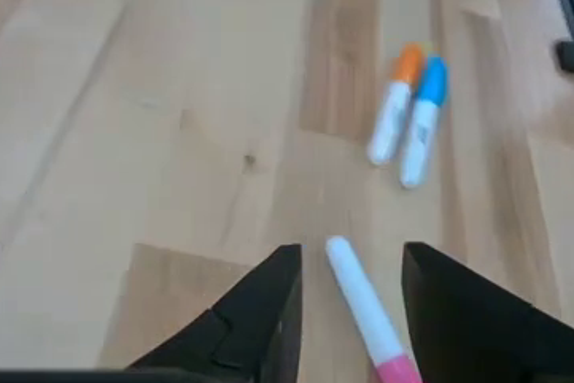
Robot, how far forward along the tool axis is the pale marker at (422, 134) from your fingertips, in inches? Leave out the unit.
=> 5.6
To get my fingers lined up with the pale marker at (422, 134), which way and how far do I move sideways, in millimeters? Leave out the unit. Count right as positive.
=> 43
